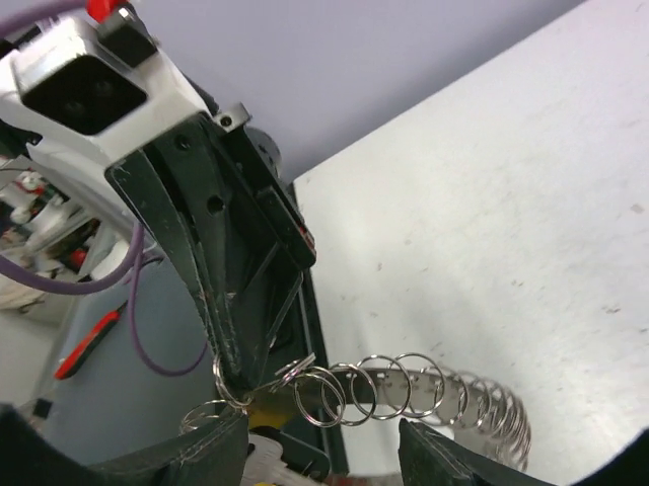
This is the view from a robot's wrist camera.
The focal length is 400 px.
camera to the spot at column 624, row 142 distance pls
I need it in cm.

42.1 centimetres.

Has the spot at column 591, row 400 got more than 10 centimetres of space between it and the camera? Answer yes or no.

Yes.

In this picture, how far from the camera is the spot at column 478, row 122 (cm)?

57.1 centimetres.

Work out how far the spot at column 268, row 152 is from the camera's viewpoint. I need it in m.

0.234 metres.

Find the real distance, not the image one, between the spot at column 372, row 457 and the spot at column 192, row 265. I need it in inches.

10.9 inches.

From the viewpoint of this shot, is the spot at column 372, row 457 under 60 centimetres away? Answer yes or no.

Yes.

